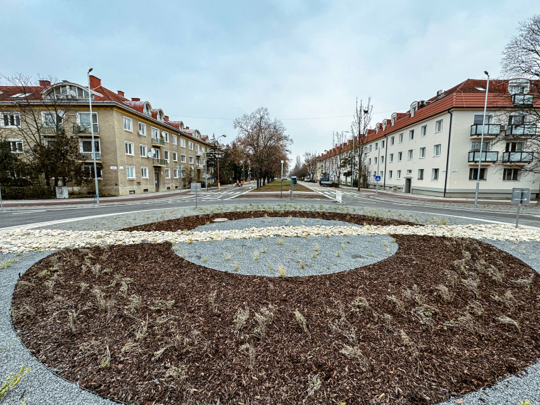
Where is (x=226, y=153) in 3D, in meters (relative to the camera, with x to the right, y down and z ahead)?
(-10.04, -11.75, 59.90)

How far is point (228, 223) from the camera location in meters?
10.1

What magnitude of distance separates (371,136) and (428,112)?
17.7 m

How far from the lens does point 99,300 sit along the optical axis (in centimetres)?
385

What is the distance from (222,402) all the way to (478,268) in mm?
5628

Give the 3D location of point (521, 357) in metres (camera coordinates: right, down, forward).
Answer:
(2.75, 1.69, 2.56)

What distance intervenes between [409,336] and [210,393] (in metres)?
2.33

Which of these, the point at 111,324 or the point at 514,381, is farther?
the point at 111,324

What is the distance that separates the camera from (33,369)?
2.60 meters

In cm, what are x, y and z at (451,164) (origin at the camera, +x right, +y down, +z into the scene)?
(1880, -396, 2459)

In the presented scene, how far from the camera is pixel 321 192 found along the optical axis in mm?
31452

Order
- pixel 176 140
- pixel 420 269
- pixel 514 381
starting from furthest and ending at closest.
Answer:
pixel 176 140
pixel 420 269
pixel 514 381

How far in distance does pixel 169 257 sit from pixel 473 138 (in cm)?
3036

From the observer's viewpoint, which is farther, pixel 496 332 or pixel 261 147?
pixel 261 147

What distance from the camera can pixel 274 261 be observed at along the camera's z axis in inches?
223

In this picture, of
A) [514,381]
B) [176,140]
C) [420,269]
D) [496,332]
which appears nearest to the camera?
[514,381]

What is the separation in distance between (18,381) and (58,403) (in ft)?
1.92

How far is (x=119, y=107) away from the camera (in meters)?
26.8

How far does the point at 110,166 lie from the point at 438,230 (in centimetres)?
2994

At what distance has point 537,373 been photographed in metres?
2.35

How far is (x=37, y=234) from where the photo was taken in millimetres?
8659

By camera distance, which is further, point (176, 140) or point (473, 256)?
point (176, 140)

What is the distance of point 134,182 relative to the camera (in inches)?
1165
